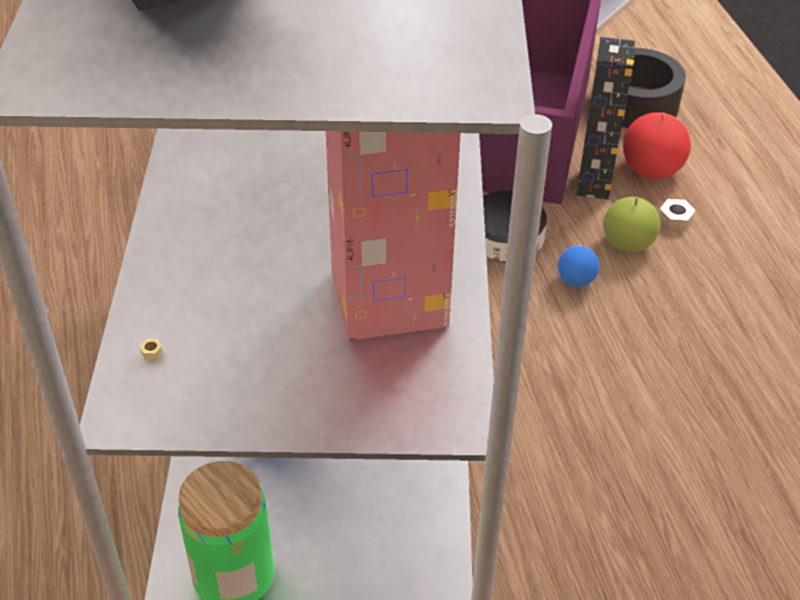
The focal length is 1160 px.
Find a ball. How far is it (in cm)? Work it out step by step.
Location: (578, 266)
Edge pixels: (557, 266), (598, 266)
Span in the image = 598 - 557 = 41 px
Actual span ~ 4.2 cm
Distance = focal length * actual span / span in the image = 1160 * 4.2 / 41 = 118.8 cm
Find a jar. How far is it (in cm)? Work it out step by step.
Location: (226, 532)
Edge pixels: (183, 537), (268, 526)
Span in the image = sqrt((268 - 183)**2 + (537 - 526)**2) = 86 px
Actual span ~ 6.4 cm
Distance = focal length * actual span / span in the image = 1160 * 6.4 / 86 = 86.3 cm
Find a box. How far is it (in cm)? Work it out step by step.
Location: (605, 116)
Edge pixels: (588, 115), (622, 120)
Span in the image = sqrt((622 - 588)**2 + (120 - 115)**2) = 34 px
Actual span ~ 3.7 cm
Distance = focal length * actual span / span in the image = 1160 * 3.7 / 34 = 126.2 cm
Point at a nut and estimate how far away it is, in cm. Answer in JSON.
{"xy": [149, 345], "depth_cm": 79.3}
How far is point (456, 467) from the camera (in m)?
1.045
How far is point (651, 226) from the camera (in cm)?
122.2
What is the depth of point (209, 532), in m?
0.863
